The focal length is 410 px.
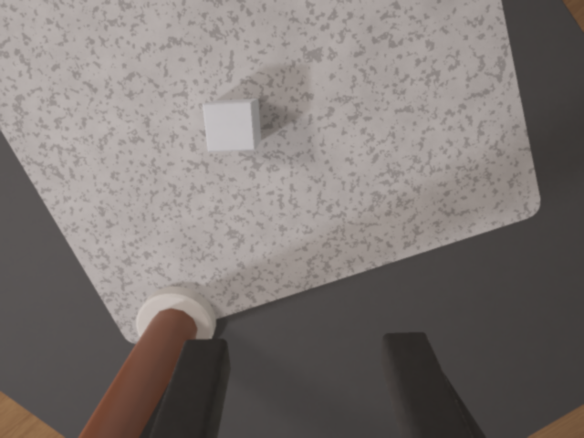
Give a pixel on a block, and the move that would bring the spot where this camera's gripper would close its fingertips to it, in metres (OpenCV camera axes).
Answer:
(232, 124), offset (-0.056, -0.112, 0.273)

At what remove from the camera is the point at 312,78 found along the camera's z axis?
402 millimetres

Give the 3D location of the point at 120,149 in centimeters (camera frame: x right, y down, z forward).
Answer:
(-17.9, -7.3, 43.1)

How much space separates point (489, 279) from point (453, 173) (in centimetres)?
13.5

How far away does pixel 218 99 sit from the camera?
0.411 m

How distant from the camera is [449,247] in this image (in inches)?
17.99

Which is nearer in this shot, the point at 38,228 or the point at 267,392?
the point at 38,228

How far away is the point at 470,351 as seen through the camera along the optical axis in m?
0.500

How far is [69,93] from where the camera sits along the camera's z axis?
1.357 feet

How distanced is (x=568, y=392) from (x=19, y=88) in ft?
2.362

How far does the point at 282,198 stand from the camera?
0.443 metres

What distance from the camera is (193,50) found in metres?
0.397

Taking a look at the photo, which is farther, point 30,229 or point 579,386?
point 579,386

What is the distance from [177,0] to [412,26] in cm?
22.1

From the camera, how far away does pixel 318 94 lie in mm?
407

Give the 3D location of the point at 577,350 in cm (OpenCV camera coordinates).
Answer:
(34.4, 15.9, 49.6)

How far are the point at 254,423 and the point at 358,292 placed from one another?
0.237 metres
